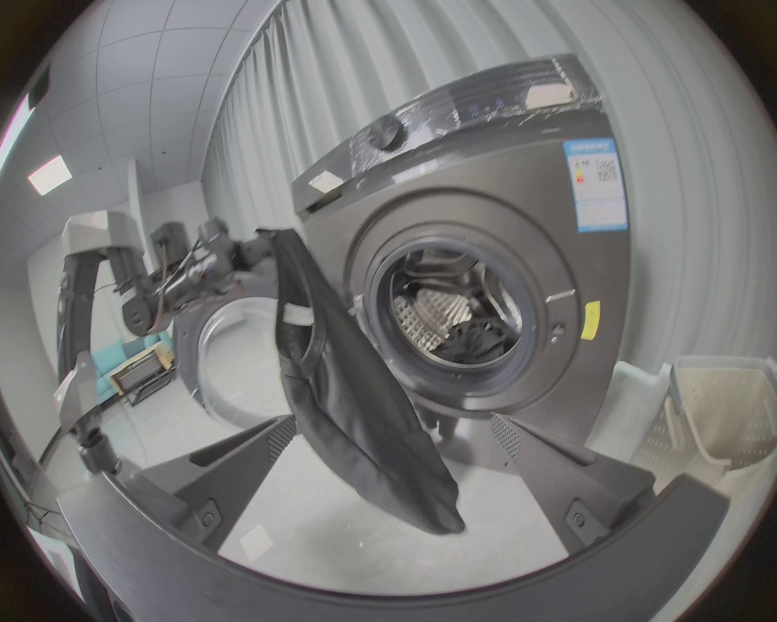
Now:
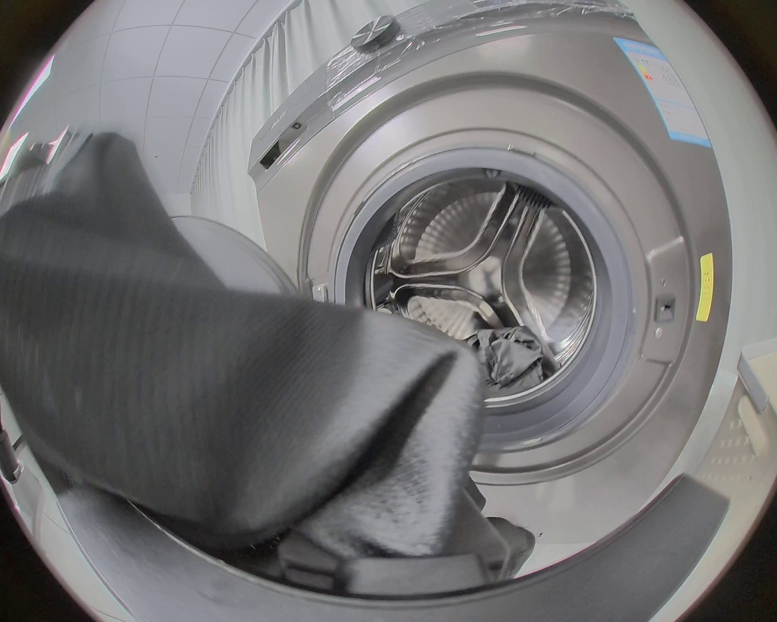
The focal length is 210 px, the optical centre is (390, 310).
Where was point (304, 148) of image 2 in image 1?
[342, 210]
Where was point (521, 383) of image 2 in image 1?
[486, 357]
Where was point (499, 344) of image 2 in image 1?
[475, 331]
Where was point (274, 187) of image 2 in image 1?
[320, 229]
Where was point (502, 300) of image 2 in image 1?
[485, 296]
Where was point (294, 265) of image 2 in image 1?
[340, 283]
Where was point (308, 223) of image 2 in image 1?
[349, 259]
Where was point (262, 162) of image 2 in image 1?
[308, 209]
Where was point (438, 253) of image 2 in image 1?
[438, 258]
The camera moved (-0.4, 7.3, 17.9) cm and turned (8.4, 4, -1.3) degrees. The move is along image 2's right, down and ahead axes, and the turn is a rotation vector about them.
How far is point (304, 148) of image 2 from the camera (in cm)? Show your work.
In image 1: (342, 210)
Lens distortion: too large to triangulate
Estimated depth: about 22.3 cm
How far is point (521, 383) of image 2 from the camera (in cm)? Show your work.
In image 1: (486, 357)
Lens distortion: too large to triangulate
Estimated depth: about 26.8 cm
